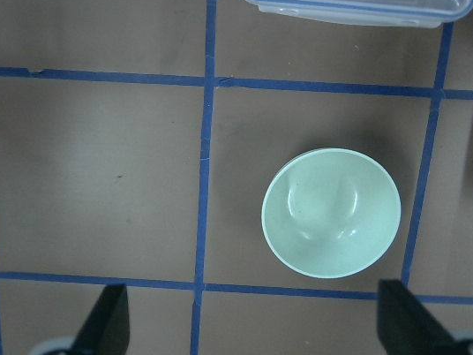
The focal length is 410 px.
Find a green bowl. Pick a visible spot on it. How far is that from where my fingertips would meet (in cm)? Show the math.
Where the fingertips would meet: pixel (249, 290), depth ≈ 16.0 cm
Green bowl: pixel (330, 213), depth ≈ 44.9 cm
Ahead = object depth - fingertip depth = 44.9 - 16.0 = 28.9 cm
Right of the fingertips ≈ 10.9 cm
Down from the fingertips ≈ 1.9 cm
Distance = √(ahead² + right² + down²) = √(28.9² + 10.9² + 1.9²) = 30.9 cm
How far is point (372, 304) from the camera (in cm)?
48.0
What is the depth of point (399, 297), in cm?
13.0
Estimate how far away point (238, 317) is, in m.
0.489
